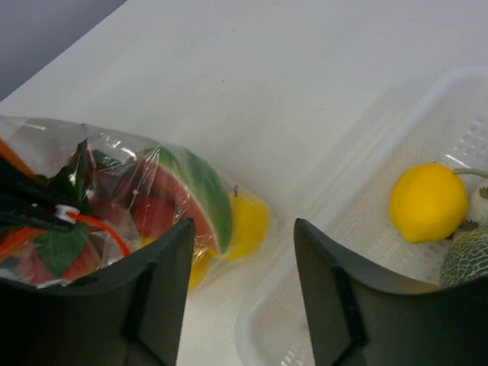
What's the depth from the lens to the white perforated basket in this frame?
12.6 inches

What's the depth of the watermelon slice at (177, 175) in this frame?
10.3 inches

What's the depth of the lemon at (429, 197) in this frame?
10.9 inches

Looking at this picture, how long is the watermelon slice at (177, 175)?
3.9 inches

